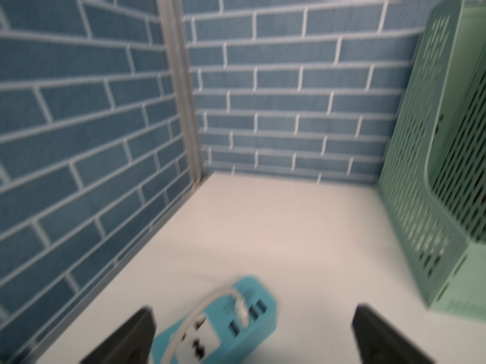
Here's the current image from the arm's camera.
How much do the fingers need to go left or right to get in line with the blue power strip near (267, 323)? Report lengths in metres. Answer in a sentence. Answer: The lateral shift required before the jaws line up with the blue power strip near (267, 323) is 0.012 m right.
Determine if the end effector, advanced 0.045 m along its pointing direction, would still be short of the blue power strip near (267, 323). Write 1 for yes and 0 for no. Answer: 1
